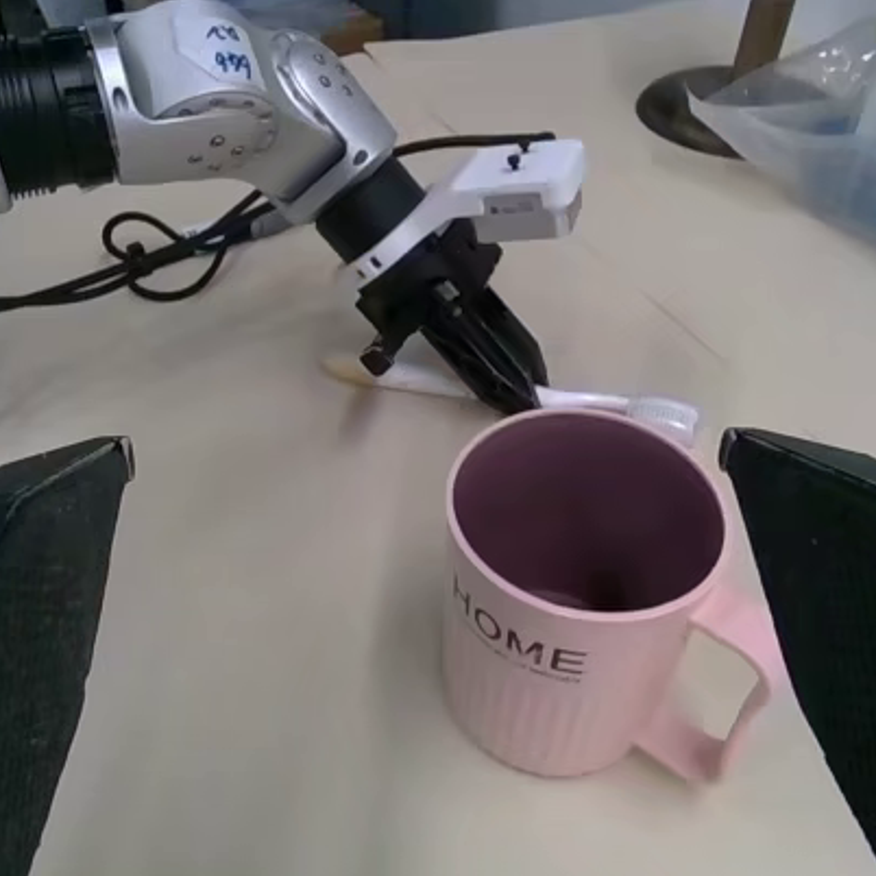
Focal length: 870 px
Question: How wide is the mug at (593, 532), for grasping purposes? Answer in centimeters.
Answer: Somewhere near 8.3 cm.

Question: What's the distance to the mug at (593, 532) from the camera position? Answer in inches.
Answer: 11.6 in from the camera.

